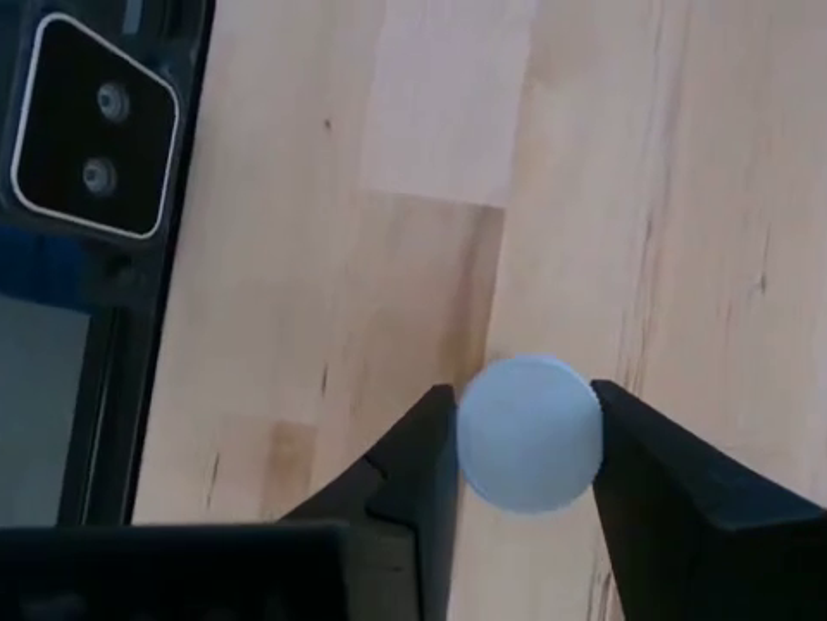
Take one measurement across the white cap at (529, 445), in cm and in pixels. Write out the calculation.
Real size ≈ 2.6 cm
Edges: (529, 356), (529, 513)
Size in pixels = 513 − 356 = 157 px
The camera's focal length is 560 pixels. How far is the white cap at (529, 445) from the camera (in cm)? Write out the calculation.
Distance from the camera = focal length × real size ÷ size in pixels = 560 × 2.6 ÷ 157 = 9.3 cm
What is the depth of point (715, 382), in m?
0.150
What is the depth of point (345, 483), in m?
0.067
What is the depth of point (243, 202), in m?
0.162
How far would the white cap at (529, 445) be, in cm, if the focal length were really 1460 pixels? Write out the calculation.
Distance from the camera = focal length × real size ÷ size in pixels = 1460 × 2.6 ÷ 157 = 24.2 cm
